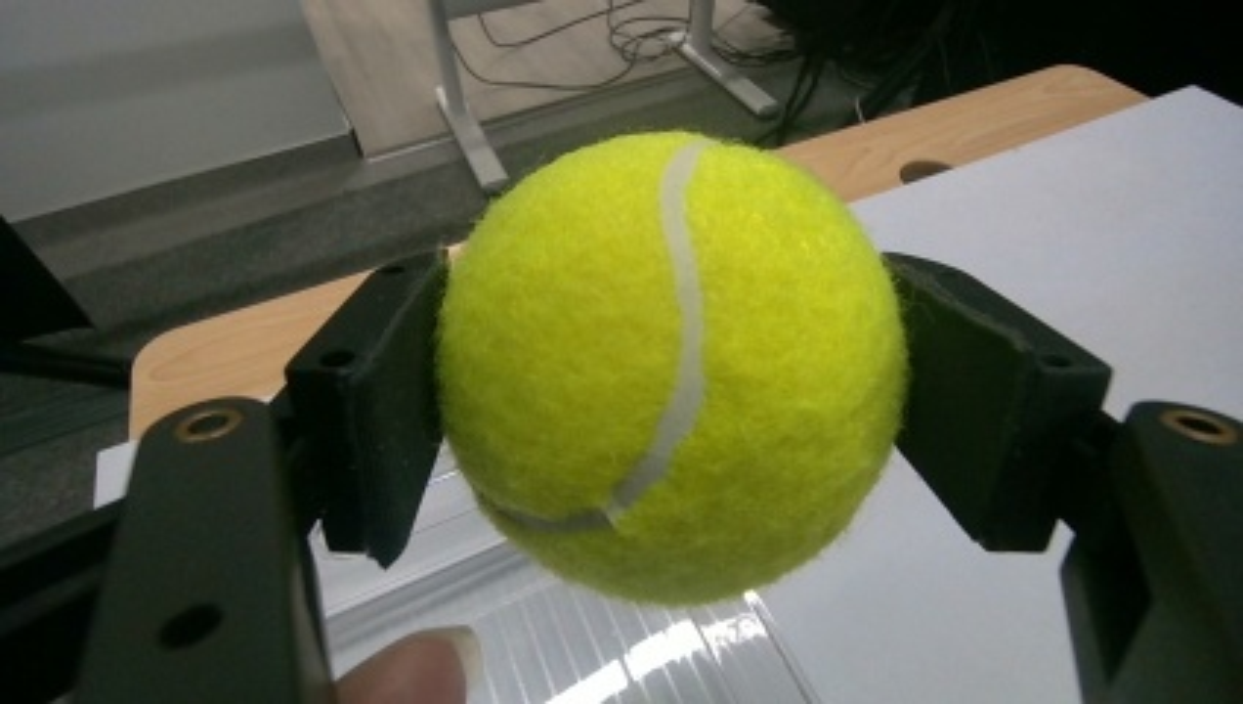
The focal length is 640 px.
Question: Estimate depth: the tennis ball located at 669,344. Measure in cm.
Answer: 7.7cm

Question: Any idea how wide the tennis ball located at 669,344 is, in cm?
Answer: 6.8cm

